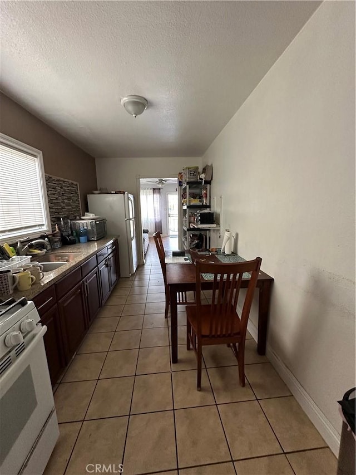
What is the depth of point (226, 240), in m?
2.314
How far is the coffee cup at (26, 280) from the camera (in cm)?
126.6
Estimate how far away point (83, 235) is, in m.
2.912
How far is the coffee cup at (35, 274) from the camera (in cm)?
139.0
